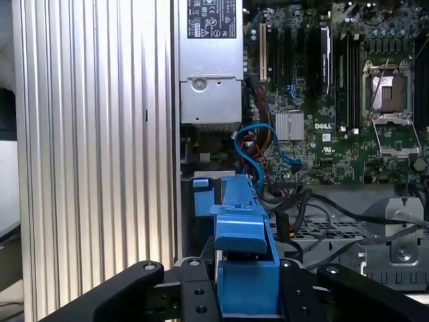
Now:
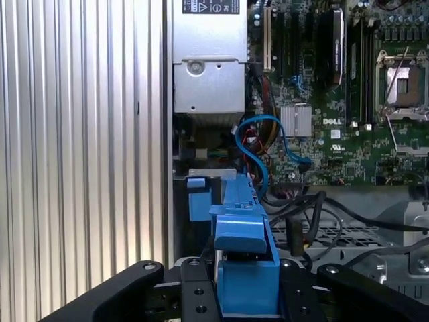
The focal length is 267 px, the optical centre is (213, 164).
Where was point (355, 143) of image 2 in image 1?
[344, 145]
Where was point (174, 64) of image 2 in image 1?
[181, 82]
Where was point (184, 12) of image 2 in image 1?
[188, 37]
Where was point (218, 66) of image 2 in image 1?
[219, 82]
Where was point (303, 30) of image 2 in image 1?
[296, 43]
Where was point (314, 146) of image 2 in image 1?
[306, 149]
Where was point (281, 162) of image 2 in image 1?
[277, 163]
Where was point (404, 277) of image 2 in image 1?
[386, 265]
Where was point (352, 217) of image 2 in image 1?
[343, 212]
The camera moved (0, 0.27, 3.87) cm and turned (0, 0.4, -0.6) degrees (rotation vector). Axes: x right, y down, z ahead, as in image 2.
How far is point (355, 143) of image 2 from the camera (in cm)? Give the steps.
Same point in image 1: (344, 145)
Lens distortion: small
Corrected for the turn = (344, 145) rotated by (0, -0.4, 0.6) degrees = (342, 146)
Parallax in x = 342 - 355 = -13 px
Pixels from centre = 342 - 213 = 129 px
Depth = (focal length * move right - pixels from centre * move ahead) / parallax = (267 * 0 - 129 * 3.87) / (-13) = (0 - 499.23) / (-13) = -499.23 / (-13) = 38.4 cm
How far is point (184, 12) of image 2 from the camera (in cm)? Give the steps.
Same point in image 1: (188, 37)
Lens distortion: small
Corrected for the turn = (188, 37) rotated by (0, -0.4, 0.6) degrees = (187, 37)
Parallax in y = 37 - 12 = 25 px
Pixels from centre = 37 - 164 = -127 px
Depth = (focal length * move down - pixels from centre * move ahead) / parallax = (267 * 0.27 - (-127) * 3.87) / 25 = (72.09 - (-491.49)) / 25 = 563.58 / 25 = 22.5 cm
